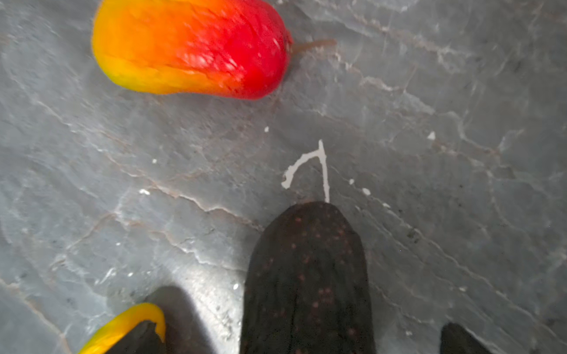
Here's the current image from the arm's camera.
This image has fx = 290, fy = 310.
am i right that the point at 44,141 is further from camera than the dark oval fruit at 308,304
Yes

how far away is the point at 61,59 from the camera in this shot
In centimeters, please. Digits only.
16

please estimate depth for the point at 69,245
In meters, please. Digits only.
0.16

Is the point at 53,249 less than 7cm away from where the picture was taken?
No

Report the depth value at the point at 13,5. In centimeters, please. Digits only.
16

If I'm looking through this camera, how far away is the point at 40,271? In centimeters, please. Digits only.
16

